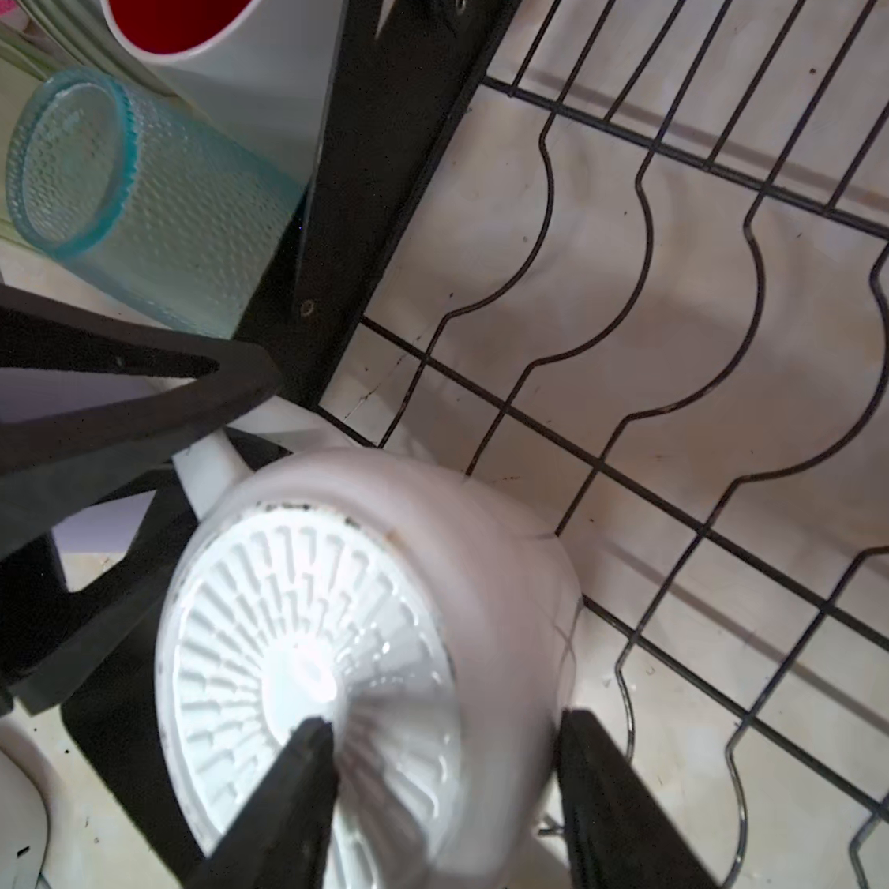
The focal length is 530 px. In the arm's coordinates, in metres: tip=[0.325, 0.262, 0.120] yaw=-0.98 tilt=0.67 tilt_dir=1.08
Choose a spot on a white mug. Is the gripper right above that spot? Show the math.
White mug: pixel (312, 650)
Going straight down, the gripper lands at: (442, 763)
Error right in the picture: about -0.022 m
Error up in the picture: about 0.017 m
Picture right, in the arm's axes = (cos(yaw), sin(yaw)) = (cos(-0.98), sin(-0.98)) = (0.557, -0.830)
Picture up, in the arm's axes = (-sin(yaw), cos(yaw)) = (0.830, 0.557)
Move = error right * picture right + error up * picture up = -0.022 * (0.557, -0.830) + 0.017 * (0.830, 0.557) = (0.002, 0.028) m
New position = tip + move = (0.325, 0.262) + (0.002, 0.028) = (0.327, 0.290) m
Length of the move = sqrt(0.002^2 + 0.028^2) = 0.028 m
Lined up (within 0.02 m)? 0.028 >= 0.02, so no
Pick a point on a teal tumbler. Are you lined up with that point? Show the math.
Teal tumbler: pixel (146, 216)
Going straight down, the gripper lands at: (442, 763)
Error right in the picture: about -0.103 m
Error up in the picture: about 0.125 m
Picture right, in the arm's axes = (cos(yaw), sin(yaw)) = (cos(-0.98), sin(-0.98)) = (0.557, -0.830)
Picture up, in the arm's axes = (-sin(yaw), cos(yaw)) = (0.830, 0.557)
Move = error right * picture right + error up * picture up = -0.103 * (0.557, -0.830) + 0.125 * (0.830, 0.557) = (0.046, 0.155) m
New position = tip + move = (0.325, 0.262) + (0.046, 0.155) = (0.371, 0.417) m
Length of the move = sqrt(0.046^2 + 0.155^2) = 0.162 m
Lined up (within 0.02 m)? 0.162 >= 0.02, so no
